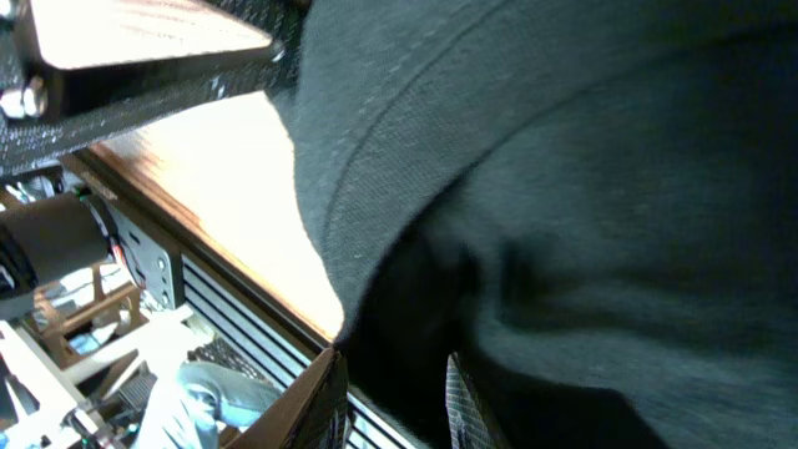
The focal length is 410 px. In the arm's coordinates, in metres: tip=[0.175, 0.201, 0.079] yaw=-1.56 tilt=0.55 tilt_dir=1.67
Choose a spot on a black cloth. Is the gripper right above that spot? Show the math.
Black cloth: pixel (546, 160)
Where the gripper would land: (513, 222)
Error right in the picture ≈ 0.020 m
Error up in the picture ≈ 0.047 m
Picture right, in the arm's axes = (cos(yaw), sin(yaw)) = (cos(-1.56), sin(-1.56)) = (0.011, -1.000)
Picture up, in the arm's axes = (-sin(yaw), cos(yaw)) = (1.000, 0.011)
Move = error right · picture right + error up · picture up = 0.020 · (0.011, -1.000) + 0.047 · (1.000, 0.011) = (0.047, -0.019) m
Goal = tip + move = (0.175, 0.201) + (0.047, -0.019) = (0.222, 0.182) m
Distance to move = √(0.047² + (-0.019)²) = 0.051 m
Lined up (within 0.02 m)? 0.051 ≥ 0.02, so no
